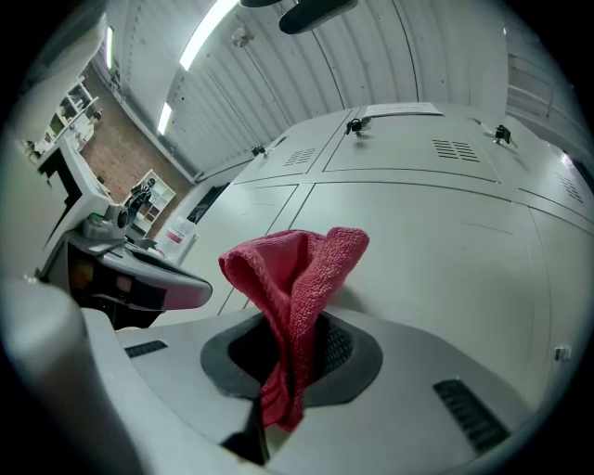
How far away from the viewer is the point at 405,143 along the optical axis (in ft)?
0.566

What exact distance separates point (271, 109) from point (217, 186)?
292.6cm

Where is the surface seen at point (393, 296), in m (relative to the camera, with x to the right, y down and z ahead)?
(0.069, 0.045, 0.085)

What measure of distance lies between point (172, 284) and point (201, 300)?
32 mm

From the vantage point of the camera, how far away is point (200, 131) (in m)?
2.336

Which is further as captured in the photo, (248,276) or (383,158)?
(383,158)

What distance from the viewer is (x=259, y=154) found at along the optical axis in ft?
1.530

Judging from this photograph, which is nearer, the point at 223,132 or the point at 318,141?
the point at 318,141

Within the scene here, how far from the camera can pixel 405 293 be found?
0.268 ft

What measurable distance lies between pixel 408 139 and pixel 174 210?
503.7 centimetres

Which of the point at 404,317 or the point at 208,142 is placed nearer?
the point at 404,317

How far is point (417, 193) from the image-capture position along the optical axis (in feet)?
0.390

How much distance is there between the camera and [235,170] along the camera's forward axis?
8.873 ft

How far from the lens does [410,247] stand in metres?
0.097

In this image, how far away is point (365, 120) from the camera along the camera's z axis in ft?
0.939

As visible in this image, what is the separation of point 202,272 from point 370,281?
0.768 feet

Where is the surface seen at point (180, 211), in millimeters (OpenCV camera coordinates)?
(-2953, -561, 2937)
